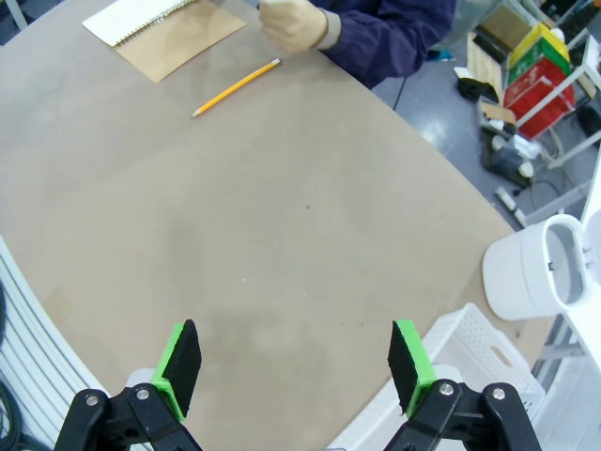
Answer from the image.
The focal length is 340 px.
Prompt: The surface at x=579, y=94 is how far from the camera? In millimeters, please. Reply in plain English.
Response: Looking through the camera, the surface at x=579, y=94 is about 1967 millimeters away.

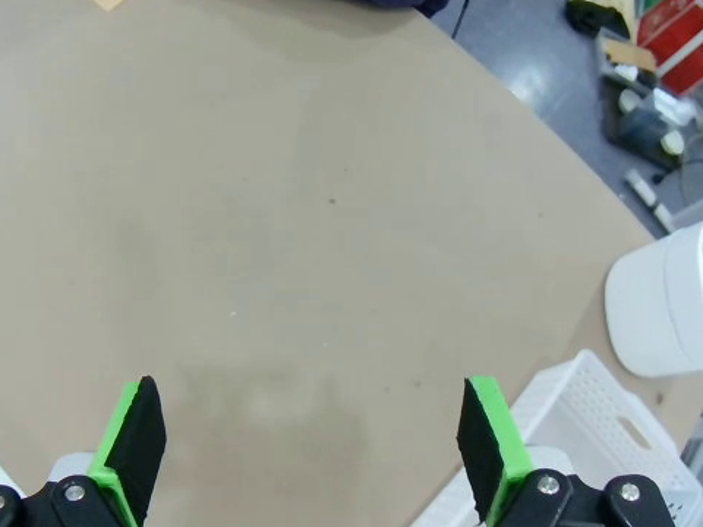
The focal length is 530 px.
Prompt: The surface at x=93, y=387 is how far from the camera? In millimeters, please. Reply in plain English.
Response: Looking through the camera, the surface at x=93, y=387 is about 376 millimeters away.

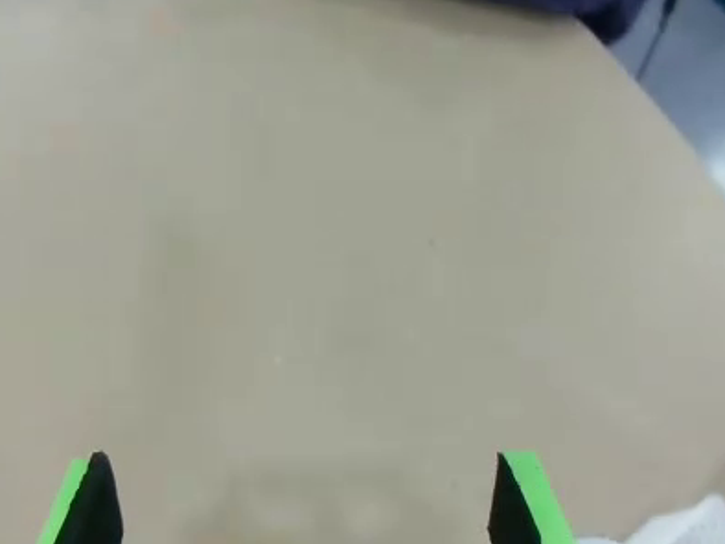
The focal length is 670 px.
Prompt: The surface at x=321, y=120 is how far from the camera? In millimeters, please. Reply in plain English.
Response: Looking through the camera, the surface at x=321, y=120 is about 476 millimeters away.

